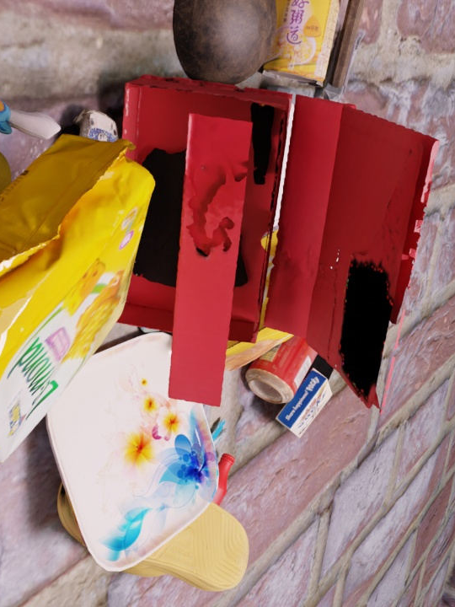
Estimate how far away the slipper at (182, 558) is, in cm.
77.2
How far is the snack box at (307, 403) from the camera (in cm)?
104.8
